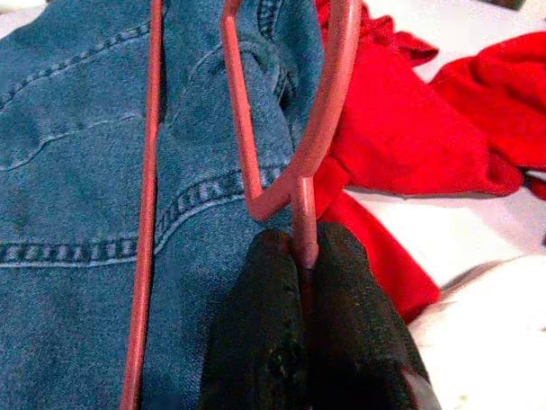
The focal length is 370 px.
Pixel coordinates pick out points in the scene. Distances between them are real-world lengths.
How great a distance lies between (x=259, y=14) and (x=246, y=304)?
158 mm

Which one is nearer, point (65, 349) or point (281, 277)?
point (281, 277)

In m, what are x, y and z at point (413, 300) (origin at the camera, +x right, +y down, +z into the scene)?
(0.061, 0.042, 0.158)

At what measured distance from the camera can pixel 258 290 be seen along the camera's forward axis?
0.217 feet

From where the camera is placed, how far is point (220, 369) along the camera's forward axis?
0.058 metres

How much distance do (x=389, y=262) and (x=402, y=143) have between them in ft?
0.265

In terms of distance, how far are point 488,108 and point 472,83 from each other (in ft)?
0.070

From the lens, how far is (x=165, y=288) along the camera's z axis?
0.420 feet

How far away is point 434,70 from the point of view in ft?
1.141

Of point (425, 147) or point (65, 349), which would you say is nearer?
point (65, 349)

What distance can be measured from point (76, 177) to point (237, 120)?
0.321 ft

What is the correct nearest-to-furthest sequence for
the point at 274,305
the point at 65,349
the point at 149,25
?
the point at 274,305 < the point at 65,349 < the point at 149,25

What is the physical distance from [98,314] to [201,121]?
0.286ft

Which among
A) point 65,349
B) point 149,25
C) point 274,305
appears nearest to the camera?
point 274,305

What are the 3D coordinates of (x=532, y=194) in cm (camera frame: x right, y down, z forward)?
(16.0, -0.6, 22.5)

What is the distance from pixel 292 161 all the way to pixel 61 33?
0.198 meters

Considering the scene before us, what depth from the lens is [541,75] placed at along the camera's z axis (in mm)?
224

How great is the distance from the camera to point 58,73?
205 mm

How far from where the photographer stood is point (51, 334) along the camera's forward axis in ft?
0.435

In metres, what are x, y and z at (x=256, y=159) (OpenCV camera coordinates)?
(-0.006, -0.015, 0.122)

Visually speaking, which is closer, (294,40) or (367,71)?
(294,40)

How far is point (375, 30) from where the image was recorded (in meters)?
0.326

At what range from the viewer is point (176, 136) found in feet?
0.531
